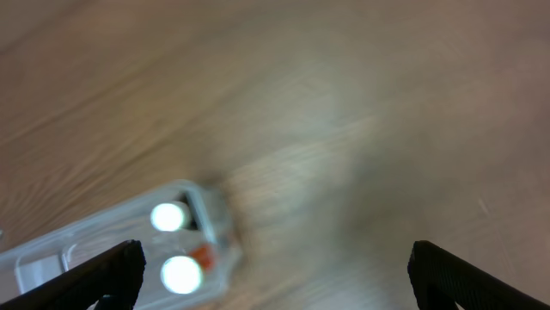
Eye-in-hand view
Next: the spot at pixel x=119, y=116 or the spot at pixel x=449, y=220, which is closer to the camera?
The spot at pixel x=449, y=220
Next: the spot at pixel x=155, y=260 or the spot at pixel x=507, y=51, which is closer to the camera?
The spot at pixel x=507, y=51
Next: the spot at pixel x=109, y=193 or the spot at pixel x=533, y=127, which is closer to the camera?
The spot at pixel x=533, y=127
